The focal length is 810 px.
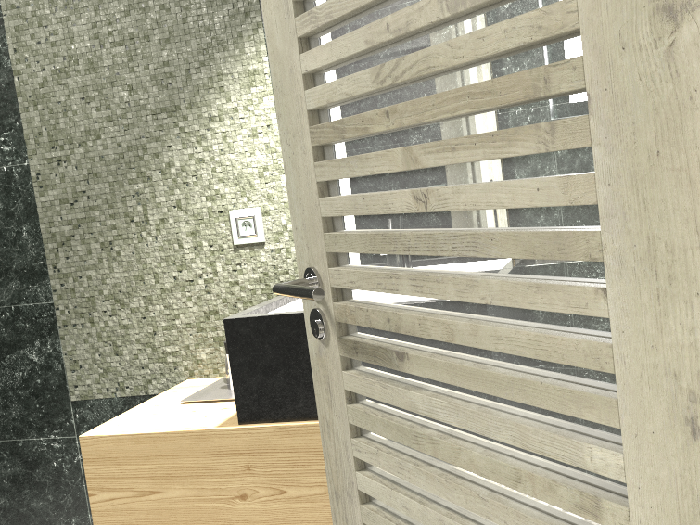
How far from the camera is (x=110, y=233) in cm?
329

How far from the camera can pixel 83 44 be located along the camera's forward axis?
10.6 feet

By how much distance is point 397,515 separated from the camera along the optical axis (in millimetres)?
1492

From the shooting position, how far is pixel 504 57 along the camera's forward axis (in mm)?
1017

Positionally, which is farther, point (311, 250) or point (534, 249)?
point (311, 250)

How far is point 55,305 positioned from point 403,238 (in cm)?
248

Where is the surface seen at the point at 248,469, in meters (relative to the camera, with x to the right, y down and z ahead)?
(-0.30, 0.61, 2.49)

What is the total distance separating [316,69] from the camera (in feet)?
4.76

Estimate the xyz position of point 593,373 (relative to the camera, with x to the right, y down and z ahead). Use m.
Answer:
(0.30, 0.14, 0.96)

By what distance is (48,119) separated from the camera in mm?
3310

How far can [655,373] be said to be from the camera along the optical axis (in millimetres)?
846

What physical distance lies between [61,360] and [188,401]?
0.83 metres

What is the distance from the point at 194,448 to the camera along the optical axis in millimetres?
2542

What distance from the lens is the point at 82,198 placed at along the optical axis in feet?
10.9

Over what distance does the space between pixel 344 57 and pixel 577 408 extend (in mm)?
705

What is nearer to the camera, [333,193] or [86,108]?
[333,193]

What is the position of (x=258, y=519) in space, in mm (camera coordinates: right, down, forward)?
(-268, 768, 2504)

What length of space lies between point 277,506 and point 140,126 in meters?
1.53

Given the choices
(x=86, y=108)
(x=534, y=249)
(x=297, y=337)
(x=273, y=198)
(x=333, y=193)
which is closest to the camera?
(x=534, y=249)

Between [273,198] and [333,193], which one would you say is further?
[273,198]

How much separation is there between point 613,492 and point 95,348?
275cm

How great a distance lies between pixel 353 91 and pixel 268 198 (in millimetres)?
1739

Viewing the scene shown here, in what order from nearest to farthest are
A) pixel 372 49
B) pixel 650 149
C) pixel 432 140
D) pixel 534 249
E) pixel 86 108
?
pixel 650 149 < pixel 534 249 < pixel 432 140 < pixel 372 49 < pixel 86 108
